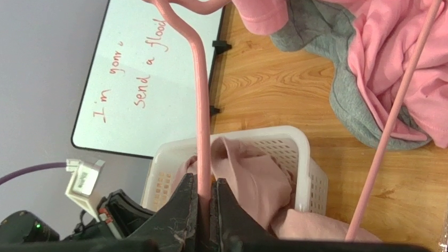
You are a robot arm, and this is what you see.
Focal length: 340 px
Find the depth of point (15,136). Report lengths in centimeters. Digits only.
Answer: 73.6
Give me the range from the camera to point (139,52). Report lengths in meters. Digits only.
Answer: 0.773
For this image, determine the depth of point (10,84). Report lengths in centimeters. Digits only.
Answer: 73.5
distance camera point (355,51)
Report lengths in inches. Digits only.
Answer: 14.7
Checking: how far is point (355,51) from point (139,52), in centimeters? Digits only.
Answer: 52.5
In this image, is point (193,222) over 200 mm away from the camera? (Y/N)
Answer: N
